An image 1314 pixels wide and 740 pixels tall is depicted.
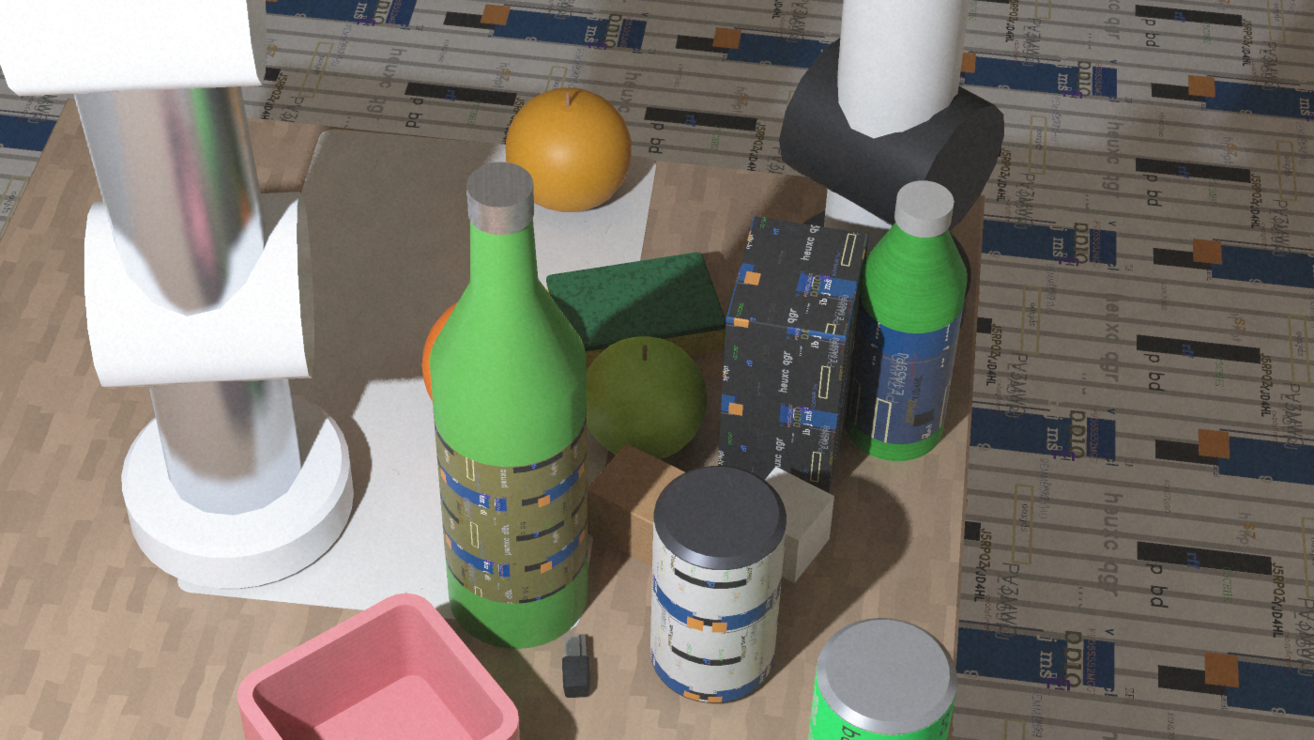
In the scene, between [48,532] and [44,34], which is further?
[48,532]

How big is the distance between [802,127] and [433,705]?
38.0 centimetres

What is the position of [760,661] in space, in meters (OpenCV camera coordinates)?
(0.054, 0.151, 1.196)

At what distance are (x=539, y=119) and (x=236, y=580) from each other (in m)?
0.353

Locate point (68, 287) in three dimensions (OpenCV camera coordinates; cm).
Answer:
(-35.9, -5.0, 141.0)

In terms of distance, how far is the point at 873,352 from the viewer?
127.2cm

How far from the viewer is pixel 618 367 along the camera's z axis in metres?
1.285

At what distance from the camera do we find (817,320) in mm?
1217

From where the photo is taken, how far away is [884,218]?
50.94 inches

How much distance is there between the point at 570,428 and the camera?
1.124 m

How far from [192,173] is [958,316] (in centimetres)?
43.8

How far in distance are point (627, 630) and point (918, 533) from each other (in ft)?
0.578

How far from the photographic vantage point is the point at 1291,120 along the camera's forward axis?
2.664 metres

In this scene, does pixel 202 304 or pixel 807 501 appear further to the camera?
pixel 807 501

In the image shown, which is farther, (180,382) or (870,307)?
(870,307)

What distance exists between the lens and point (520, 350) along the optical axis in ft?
3.552

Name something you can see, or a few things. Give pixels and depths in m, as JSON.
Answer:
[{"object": "plug", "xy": [575, 667], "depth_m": 1.211}]

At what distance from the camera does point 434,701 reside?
1205 mm
